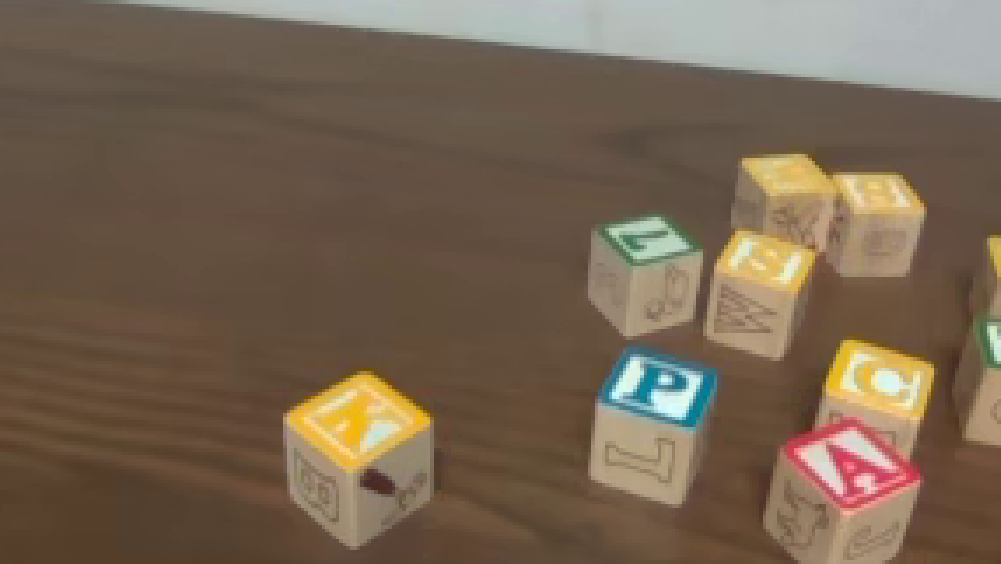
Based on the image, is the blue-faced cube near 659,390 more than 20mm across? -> Yes
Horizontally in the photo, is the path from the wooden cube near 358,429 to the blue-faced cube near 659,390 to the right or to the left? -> Right
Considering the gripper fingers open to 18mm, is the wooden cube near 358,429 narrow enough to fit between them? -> No
